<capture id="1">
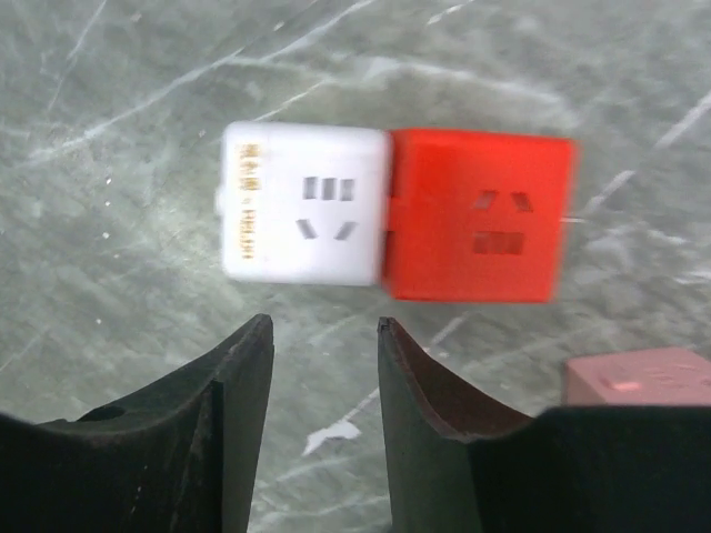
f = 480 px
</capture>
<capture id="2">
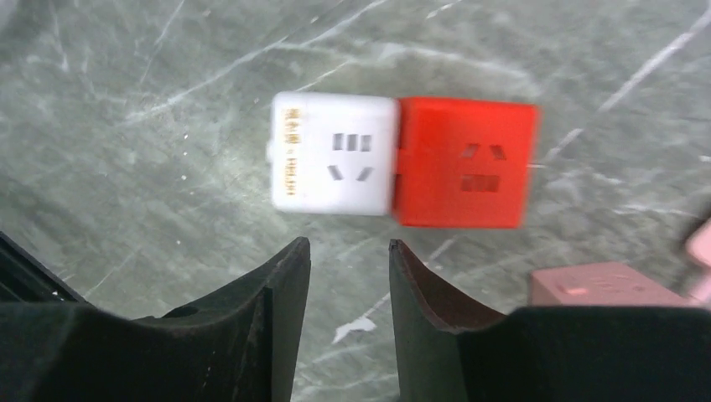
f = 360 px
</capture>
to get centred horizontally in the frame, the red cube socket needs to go left.
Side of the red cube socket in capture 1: right.
